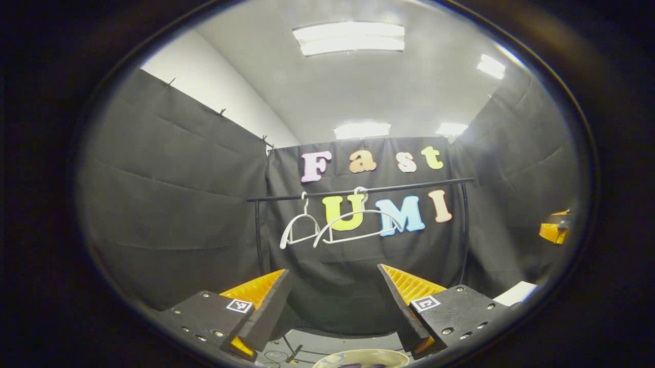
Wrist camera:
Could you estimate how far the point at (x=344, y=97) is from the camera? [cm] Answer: 243.8 centimeters
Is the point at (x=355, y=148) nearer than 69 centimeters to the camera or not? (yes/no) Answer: no
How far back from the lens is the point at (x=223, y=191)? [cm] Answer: 97.4 centimeters
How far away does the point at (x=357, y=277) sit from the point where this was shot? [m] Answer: 0.920 meters
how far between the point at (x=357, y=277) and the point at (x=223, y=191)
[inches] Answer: 44.4 inches
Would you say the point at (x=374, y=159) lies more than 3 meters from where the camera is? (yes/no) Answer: no
